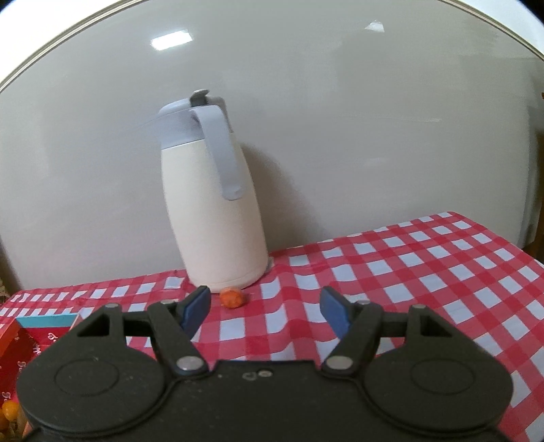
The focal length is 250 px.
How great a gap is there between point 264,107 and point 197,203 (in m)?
0.213

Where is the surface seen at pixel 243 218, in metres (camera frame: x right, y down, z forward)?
(-0.027, -0.017, 0.329)

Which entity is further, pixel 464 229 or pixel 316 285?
pixel 464 229

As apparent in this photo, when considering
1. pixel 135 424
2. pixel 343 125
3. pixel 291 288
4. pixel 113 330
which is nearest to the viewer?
pixel 135 424

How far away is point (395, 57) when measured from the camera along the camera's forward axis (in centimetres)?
36.3

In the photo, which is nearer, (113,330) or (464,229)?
(113,330)

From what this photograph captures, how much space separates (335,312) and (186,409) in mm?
81

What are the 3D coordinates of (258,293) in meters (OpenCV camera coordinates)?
(-0.008, 0.086, 0.341)

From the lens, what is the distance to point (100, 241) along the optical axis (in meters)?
0.457

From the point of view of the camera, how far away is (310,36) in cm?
34.7

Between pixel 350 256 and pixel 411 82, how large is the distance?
0.378 m

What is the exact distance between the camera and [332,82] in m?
0.382

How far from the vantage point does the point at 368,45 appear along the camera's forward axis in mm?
354

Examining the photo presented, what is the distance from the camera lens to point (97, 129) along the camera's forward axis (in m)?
0.375

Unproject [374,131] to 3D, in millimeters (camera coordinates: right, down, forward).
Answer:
(205, -187, 419)

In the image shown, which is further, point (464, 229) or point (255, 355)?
point (464, 229)

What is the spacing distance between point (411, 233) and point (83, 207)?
2.115 ft

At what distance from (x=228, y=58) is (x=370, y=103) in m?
0.266

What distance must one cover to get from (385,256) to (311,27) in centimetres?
41.7

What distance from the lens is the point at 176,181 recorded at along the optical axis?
29.8 cm

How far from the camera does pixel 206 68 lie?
0.359 meters

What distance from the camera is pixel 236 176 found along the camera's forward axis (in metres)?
0.257

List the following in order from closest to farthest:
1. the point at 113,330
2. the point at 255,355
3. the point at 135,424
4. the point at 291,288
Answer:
the point at 135,424, the point at 113,330, the point at 255,355, the point at 291,288
